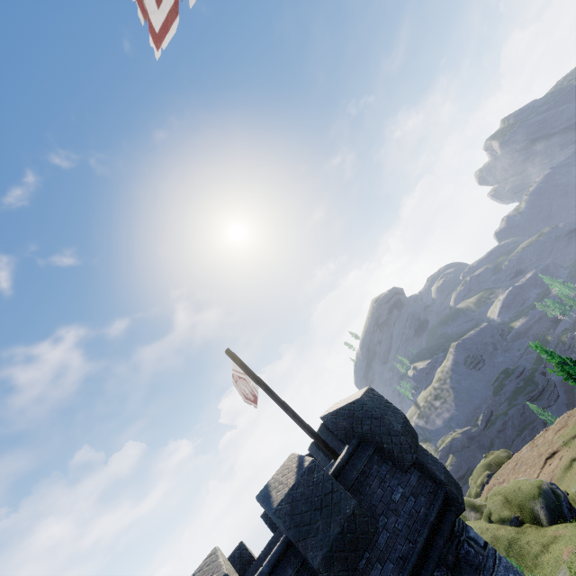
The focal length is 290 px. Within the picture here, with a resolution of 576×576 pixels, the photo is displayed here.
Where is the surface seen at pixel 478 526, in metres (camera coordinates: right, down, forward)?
(24.79, 31.11, 37.50)

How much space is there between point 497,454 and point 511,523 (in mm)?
34036

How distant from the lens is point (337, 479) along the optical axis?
6.77 metres

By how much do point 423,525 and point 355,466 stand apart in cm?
171

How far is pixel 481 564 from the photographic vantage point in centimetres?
627

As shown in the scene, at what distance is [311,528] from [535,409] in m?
105

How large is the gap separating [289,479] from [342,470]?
134 cm

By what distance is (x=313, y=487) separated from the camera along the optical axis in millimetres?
6141

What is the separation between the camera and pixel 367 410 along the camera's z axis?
7.34 m

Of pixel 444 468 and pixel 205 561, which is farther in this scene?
pixel 444 468

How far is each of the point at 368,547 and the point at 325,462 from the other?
5903 millimetres

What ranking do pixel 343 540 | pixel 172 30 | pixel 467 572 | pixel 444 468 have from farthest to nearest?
1. pixel 444 468
2. pixel 467 572
3. pixel 343 540
4. pixel 172 30

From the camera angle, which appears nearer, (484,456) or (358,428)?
(358,428)

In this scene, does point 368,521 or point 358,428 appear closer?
point 368,521

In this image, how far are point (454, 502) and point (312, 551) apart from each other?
3.50m

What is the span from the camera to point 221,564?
553cm

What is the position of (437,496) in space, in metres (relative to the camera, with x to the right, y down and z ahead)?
(3.44, 4.78, 6.61)

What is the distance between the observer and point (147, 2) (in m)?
2.83

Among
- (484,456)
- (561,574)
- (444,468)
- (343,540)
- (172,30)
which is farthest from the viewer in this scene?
(484,456)

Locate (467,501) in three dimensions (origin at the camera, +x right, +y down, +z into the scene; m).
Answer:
(26.96, 32.10, 43.25)

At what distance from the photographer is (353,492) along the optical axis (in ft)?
21.5

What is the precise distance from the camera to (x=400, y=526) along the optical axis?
6.22m

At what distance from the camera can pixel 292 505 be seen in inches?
233
